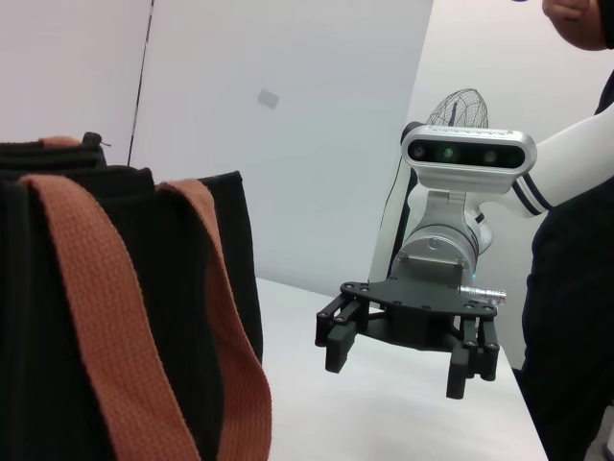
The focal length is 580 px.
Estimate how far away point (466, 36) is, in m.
2.097
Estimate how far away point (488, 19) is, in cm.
207.4
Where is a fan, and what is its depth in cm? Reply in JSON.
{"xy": [463, 108], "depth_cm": 212.8}
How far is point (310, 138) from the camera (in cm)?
87.3
